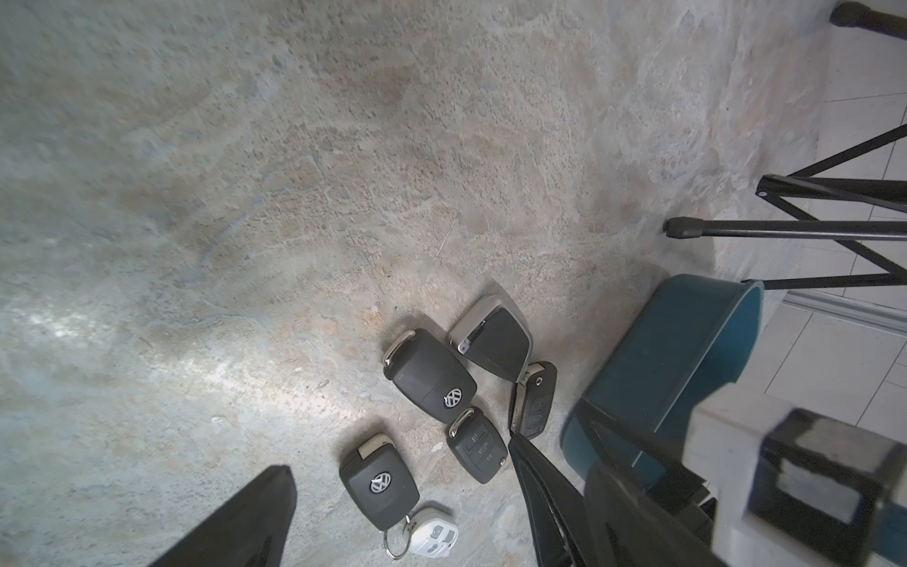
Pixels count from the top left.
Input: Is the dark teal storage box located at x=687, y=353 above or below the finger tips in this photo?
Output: Above.
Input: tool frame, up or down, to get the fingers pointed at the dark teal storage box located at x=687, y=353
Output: Down.
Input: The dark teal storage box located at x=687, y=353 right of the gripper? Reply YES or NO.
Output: YES.
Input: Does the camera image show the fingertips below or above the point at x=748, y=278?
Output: Below.
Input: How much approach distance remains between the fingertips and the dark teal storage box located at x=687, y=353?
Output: 6.1 inches.
